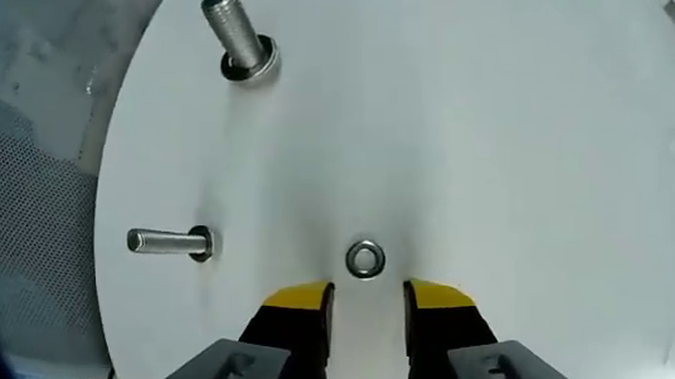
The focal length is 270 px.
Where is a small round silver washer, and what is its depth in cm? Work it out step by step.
Position in the image: (358, 252)
Edges: (345, 259), (384, 259)
Apparent size = 384 - 345 = 39 px
Physical size ≈ 2.0 cm
Depth = focal length * physical size / apparent size = 270 * 2.0 / 39 = 13.8 cm
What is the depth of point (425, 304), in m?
0.086
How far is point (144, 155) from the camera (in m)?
0.149
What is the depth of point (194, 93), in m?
0.161
